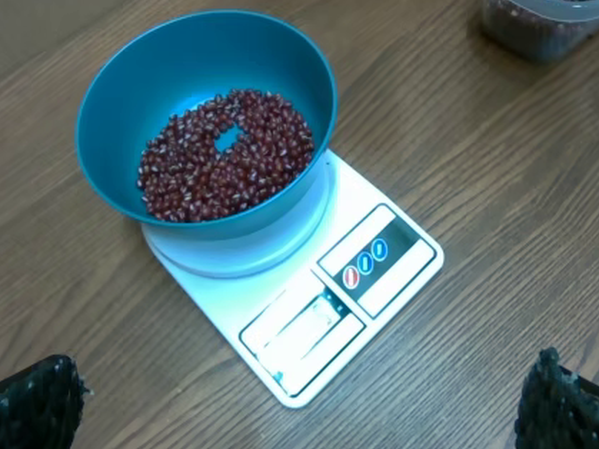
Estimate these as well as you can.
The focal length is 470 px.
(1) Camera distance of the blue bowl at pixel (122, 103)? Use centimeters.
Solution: Looks like 33.1cm.
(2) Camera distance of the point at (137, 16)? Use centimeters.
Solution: Looks like 49.2cm.
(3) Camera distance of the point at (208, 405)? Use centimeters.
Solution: Looks like 31.5cm.
